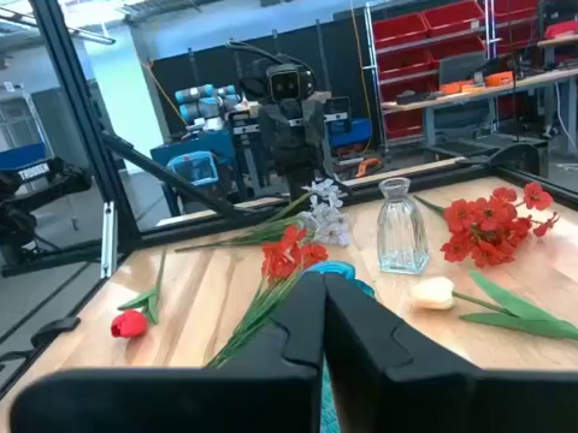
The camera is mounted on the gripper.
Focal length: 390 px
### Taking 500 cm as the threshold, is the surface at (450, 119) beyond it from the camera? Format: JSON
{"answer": false}

